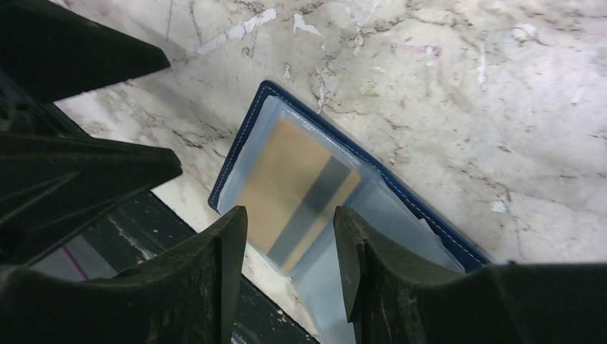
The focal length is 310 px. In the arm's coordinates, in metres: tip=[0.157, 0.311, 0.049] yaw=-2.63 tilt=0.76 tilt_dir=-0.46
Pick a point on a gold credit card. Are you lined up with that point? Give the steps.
Gold credit card: pixel (300, 183)
Spot straight below the gripper: (316, 195)
Offset right in the image ≈ -0.010 m
Offset up in the image ≈ 0.006 m
Image right, in the arm's axes = (cos(yaw), sin(yaw)) = (cos(-2.63), sin(-2.63)) = (-0.872, -0.490)
Image up, in the arm's axes = (-sin(yaw), cos(yaw)) = (0.490, -0.872)
Move = offset right * image right + offset up * image up = -0.010 * (-0.872, -0.490) + 0.006 * (0.490, -0.872) = (0.012, 0.000) m
Goal = tip + move = (0.157, 0.311) + (0.012, 0.000) = (0.169, 0.311) m
Distance to move = sqrt(0.012^2 + 0.000^2) = 0.012 m
Lined up (within 0.02 m)? 0.012 < 0.02, so yes
